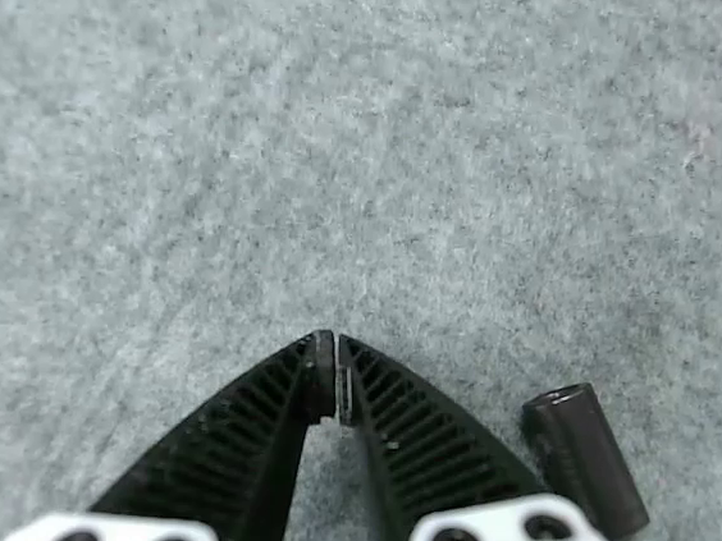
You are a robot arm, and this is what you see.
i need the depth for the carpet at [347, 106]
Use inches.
That's 7 inches.
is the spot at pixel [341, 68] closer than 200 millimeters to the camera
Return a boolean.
true
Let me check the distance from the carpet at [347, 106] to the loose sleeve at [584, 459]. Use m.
Around 0.11 meters.
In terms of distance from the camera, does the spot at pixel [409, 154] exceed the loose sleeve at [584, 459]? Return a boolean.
true
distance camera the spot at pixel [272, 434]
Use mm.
Estimated at 101 millimeters.
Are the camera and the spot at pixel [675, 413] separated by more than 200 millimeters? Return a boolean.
false
